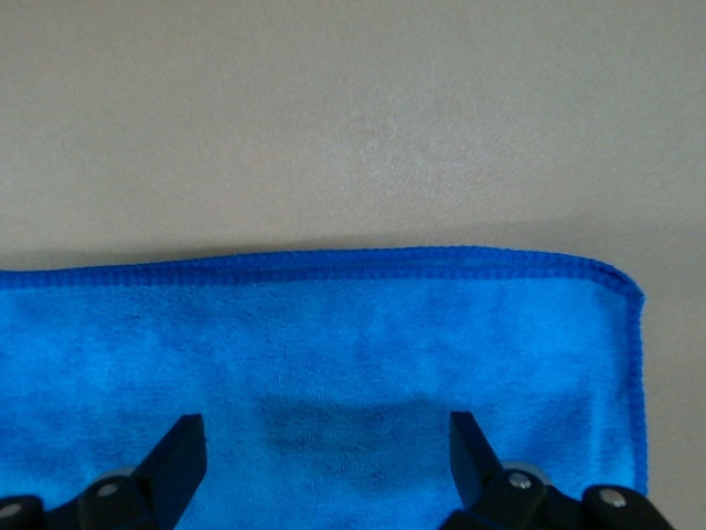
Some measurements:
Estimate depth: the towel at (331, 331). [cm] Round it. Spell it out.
Fifteen centimetres.

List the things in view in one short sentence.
A blue cloth, a plain beige surface and two black gripper fingers are in view.

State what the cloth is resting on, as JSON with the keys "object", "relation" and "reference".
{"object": "blue cloth", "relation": "on", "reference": "beige surface"}

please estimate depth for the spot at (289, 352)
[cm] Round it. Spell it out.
Sixteen centimetres.

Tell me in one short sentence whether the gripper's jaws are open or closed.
The gripper's jaws are open.

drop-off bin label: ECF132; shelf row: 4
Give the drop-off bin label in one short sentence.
The drop-off bin label is ECF132.

